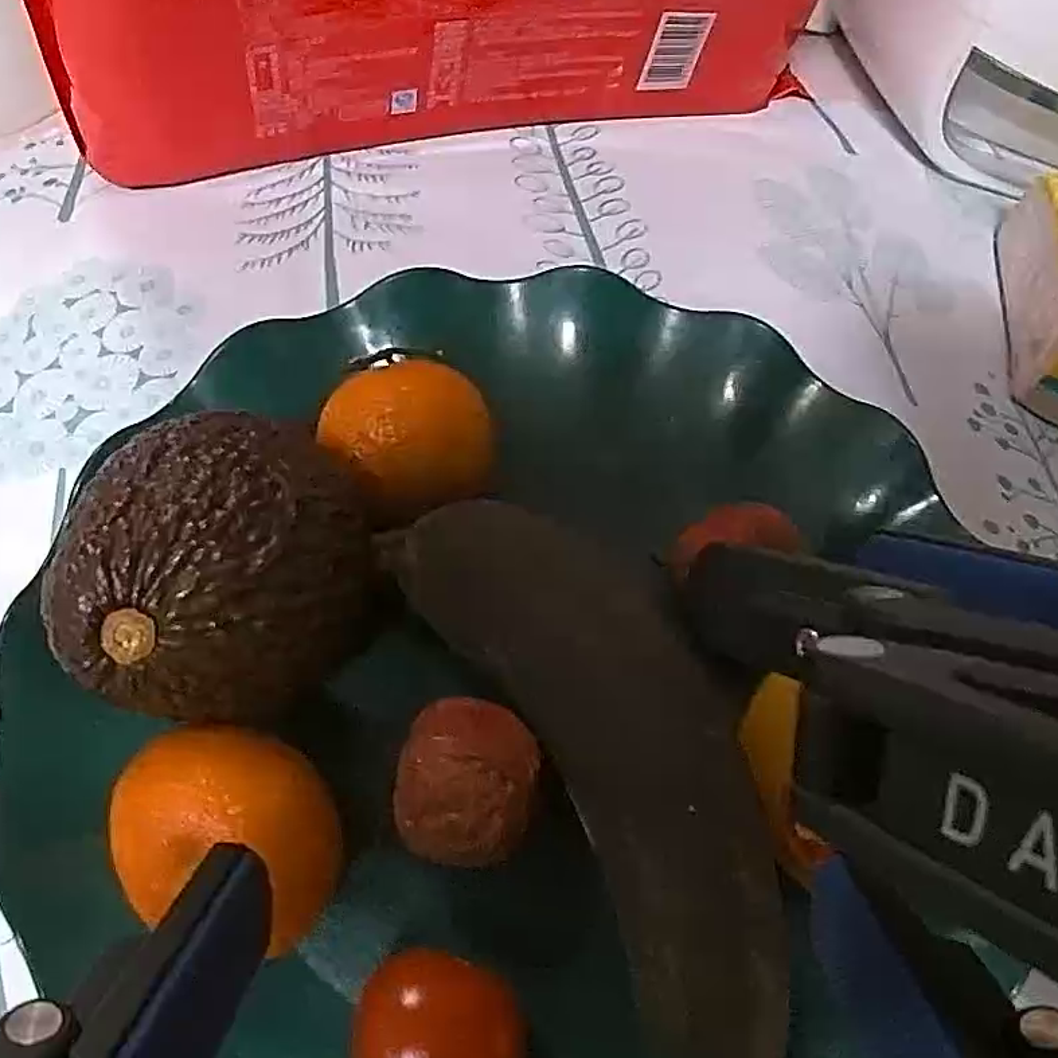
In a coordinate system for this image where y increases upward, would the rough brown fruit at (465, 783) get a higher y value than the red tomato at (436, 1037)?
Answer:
yes
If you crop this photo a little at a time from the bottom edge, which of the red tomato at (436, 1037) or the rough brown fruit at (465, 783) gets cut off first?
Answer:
the red tomato
